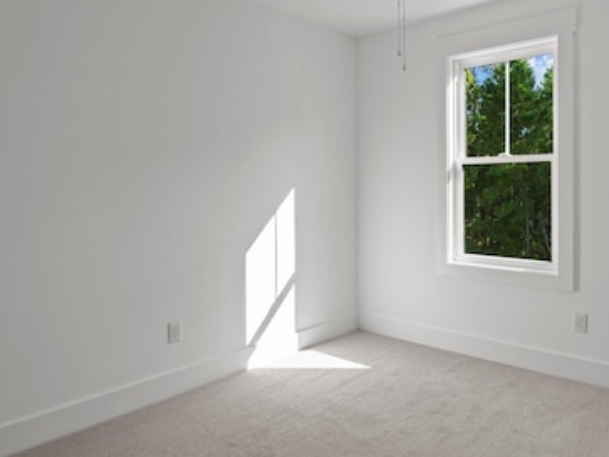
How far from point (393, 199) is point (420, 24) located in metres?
1.34

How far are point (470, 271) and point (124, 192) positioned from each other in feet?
7.51

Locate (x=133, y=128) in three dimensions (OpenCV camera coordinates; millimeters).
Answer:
(-926, -554, 3036)

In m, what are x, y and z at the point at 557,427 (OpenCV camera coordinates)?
(1.26, 0.98, 2.65)

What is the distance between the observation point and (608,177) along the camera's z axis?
3.01 m

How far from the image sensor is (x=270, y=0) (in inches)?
138

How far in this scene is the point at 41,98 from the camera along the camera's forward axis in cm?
269

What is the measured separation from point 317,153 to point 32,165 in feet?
6.54

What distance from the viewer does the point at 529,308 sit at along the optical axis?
3436mm

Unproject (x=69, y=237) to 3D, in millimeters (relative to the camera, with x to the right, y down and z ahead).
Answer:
(-1157, 36, 2839)

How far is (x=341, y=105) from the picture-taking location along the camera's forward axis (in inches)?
168

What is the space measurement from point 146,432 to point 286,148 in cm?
198

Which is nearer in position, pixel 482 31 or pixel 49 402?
pixel 49 402

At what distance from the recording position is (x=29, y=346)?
2.74 metres

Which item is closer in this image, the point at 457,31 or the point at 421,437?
the point at 421,437

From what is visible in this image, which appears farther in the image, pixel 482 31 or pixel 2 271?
pixel 482 31

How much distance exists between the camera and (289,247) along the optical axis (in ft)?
12.9

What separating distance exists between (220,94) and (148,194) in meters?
0.79

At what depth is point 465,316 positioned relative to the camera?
3.79 meters

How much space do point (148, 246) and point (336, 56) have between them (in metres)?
2.12

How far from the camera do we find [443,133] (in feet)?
12.5
